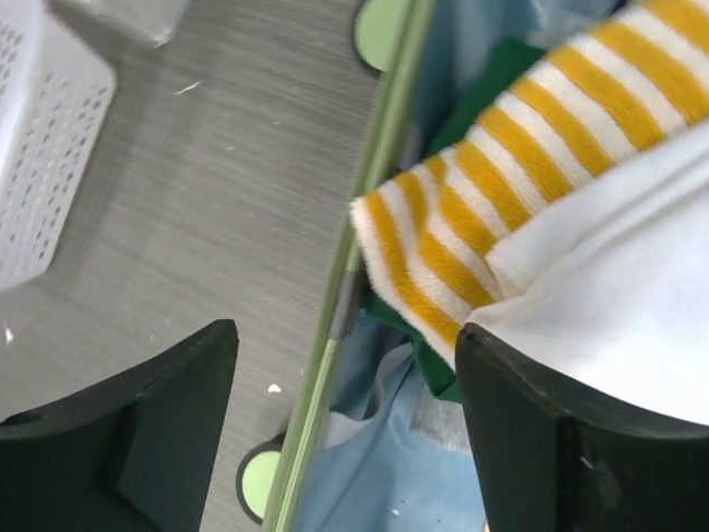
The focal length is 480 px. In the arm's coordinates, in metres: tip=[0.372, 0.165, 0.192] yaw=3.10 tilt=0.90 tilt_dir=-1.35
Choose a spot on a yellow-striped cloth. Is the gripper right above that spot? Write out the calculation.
Yellow-striped cloth: pixel (681, 55)
Where the gripper would land: (390, 310)
Offset right in the picture ≈ 0.101 m
Offset up in the picture ≈ 0.086 m
Picture right, in the arm's axes = (cos(yaw), sin(yaw)) = (cos(3.10), sin(3.10)) = (-0.999, 0.042)
Picture up, in the arm's axes = (-sin(yaw), cos(yaw)) = (-0.042, -0.999)
Move = offset right * picture right + offset up * picture up = 0.101 * (-0.999, 0.042) + 0.086 * (-0.042, -0.999) = (-0.105, -0.082) m
New position = tip + move = (0.372, 0.165) + (-0.105, -0.082) = (0.267, 0.083) m
Length of the move = sqrt((-0.105)^2 + (-0.082)^2) = 0.133 m
Lined up (within 0.02 m)? 0.133 >= 0.02, so no
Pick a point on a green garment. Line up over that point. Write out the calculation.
Green garment: pixel (512, 55)
Where the gripper would land: (390, 310)
Offset right in the picture ≈ 0.051 m
Offset up in the picture ≈ 0.114 m
Picture right, in the arm's axes = (cos(yaw), sin(yaw)) = (cos(3.10), sin(3.10)) = (-0.999, 0.042)
Picture up, in the arm's axes = (-sin(yaw), cos(yaw)) = (-0.042, -0.999)
Move = offset right * picture right + offset up * picture up = 0.051 * (-0.999, 0.042) + 0.114 * (-0.042, -0.999) = (-0.056, -0.112) m
New position = tip + move = (0.372, 0.165) + (-0.056, -0.112) = (0.316, 0.053) m
Length of the move = sqrt((-0.056)^2 + (-0.112)^2) = 0.125 m
Lined up to begin with (within 0.02 m)? 0.125 >= 0.02, so no
